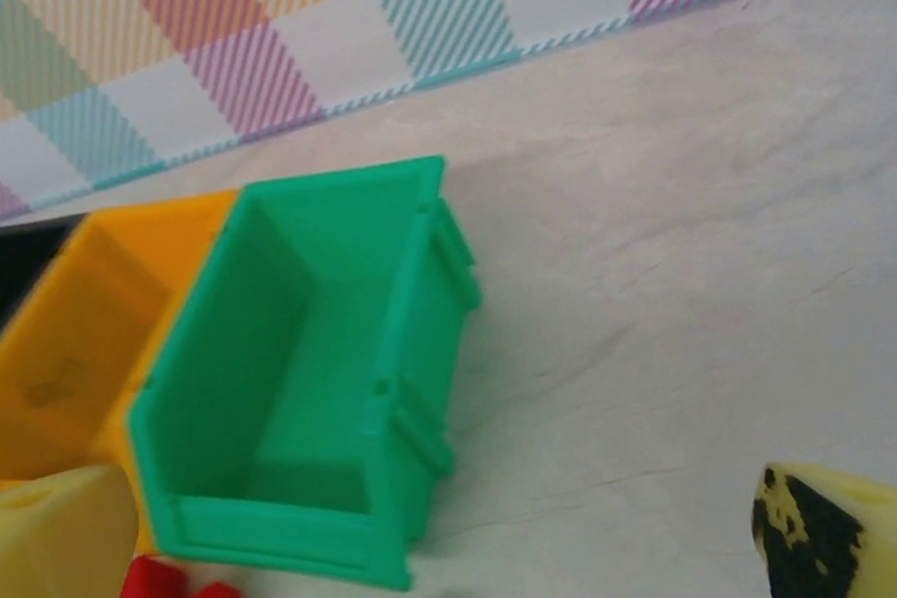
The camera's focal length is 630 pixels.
Is the hand placed to the right of the orange-yellow container at (38,411)?

yes

To place the green container at (287,419) at the orange-yellow container at (38,411), which direction across the image would it travel, left or right?

left

